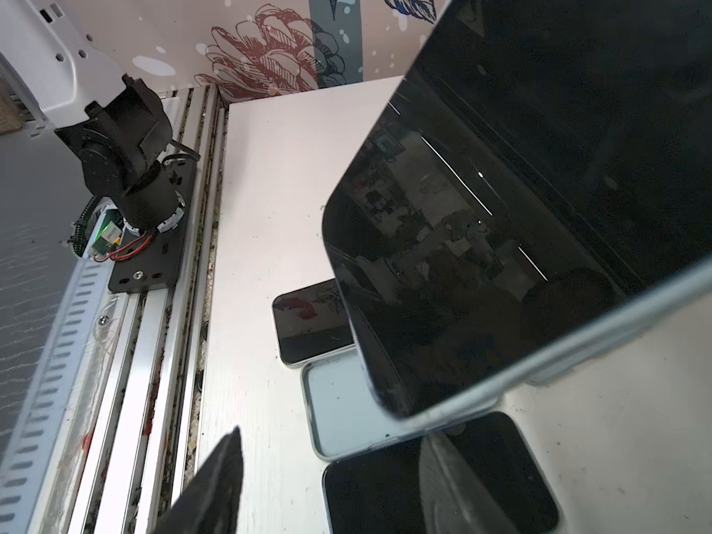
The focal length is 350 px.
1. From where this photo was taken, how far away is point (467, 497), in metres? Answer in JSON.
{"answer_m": 0.074}
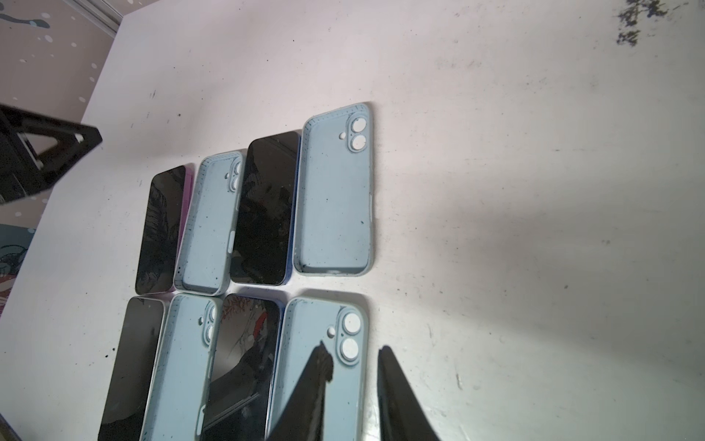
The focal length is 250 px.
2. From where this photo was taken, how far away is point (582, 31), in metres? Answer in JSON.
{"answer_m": 0.187}
